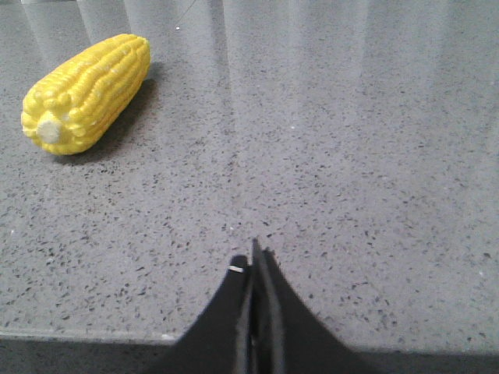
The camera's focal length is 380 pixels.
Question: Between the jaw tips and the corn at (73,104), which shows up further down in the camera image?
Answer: the jaw tips

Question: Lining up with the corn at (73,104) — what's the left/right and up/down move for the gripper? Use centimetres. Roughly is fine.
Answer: left 11 cm / up 3 cm

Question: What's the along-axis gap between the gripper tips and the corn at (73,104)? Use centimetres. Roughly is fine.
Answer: 13 cm

